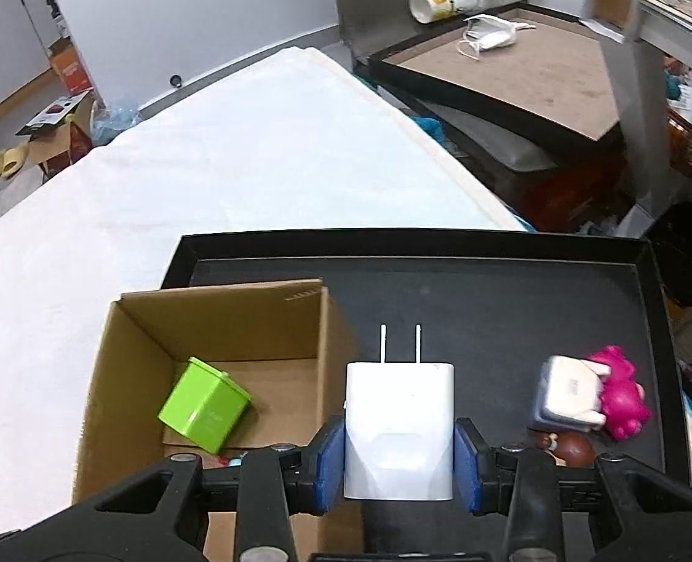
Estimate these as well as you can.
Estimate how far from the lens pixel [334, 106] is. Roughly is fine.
527 mm

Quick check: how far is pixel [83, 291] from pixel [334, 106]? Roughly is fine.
353 mm

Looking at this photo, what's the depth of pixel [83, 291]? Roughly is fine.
430 mm

